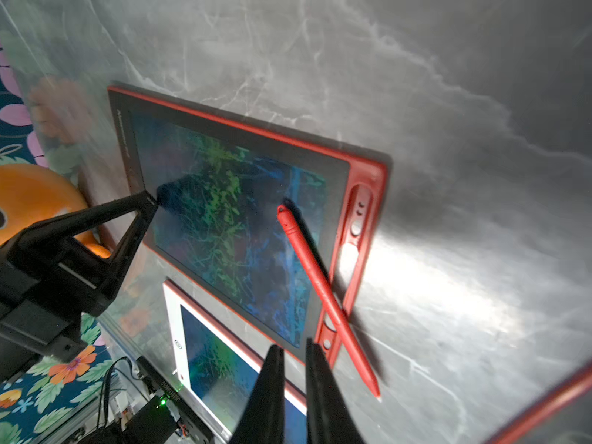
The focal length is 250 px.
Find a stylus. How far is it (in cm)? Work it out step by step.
Position in the image: (292, 230)
Endpoints: (279, 205), (380, 397)
Apparent size = sqrt((380 - 279)^2 + (397 - 205)^2) = 217 px
Actual size: about 11.9 cm
Distance = focal length * actual size / apparent size = 250 * 11.9 / 217 = 13.7 cm
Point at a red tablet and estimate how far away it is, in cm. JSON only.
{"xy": [220, 170], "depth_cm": 15.4}
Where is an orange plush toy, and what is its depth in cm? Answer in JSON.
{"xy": [18, 195], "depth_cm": 26.6}
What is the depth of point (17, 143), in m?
0.370
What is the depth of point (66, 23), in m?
0.200
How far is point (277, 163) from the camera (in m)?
0.129
